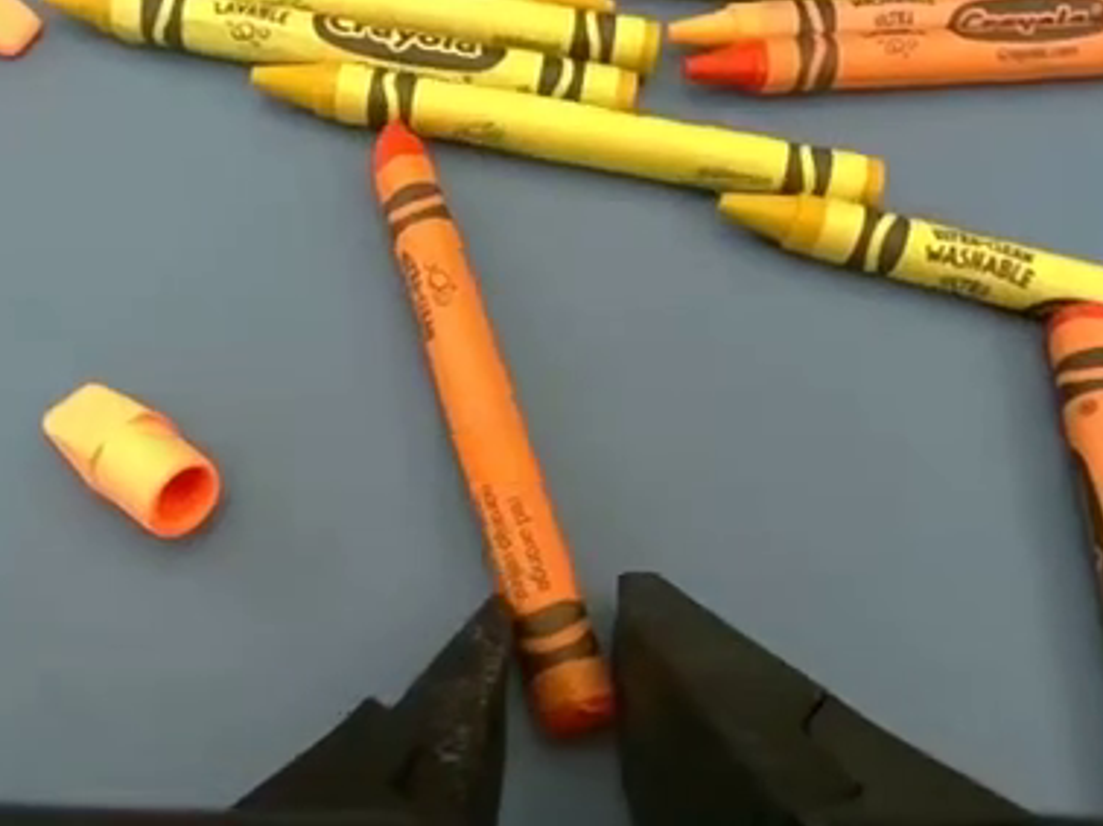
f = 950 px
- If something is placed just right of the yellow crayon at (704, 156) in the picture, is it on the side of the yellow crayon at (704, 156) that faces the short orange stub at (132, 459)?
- No
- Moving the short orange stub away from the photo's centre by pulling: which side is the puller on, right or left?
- Left
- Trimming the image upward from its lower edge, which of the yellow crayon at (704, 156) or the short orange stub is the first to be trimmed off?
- The short orange stub
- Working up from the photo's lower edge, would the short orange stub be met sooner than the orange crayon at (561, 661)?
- No
